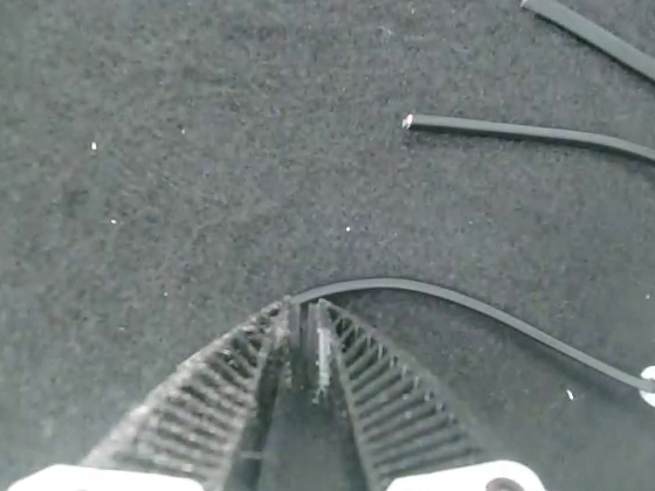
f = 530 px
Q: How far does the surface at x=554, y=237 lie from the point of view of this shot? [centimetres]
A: 14.8 cm.
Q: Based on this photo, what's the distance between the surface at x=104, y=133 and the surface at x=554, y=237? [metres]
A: 0.122 m.
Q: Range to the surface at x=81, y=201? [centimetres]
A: 13.1 cm.
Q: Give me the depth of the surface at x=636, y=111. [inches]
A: 6.0 in.
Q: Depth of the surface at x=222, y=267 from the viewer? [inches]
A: 5.3 in.
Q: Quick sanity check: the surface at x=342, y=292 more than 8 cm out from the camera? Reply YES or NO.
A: YES.
